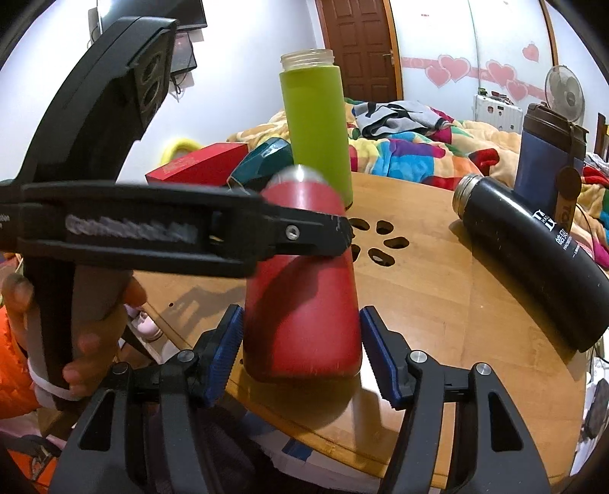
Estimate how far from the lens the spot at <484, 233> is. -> about 6.7 in
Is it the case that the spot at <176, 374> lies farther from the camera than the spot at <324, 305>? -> nope
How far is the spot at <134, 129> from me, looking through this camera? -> about 3.4 in
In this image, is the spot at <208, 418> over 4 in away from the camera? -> yep
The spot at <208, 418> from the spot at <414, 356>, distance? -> about 9.6 in
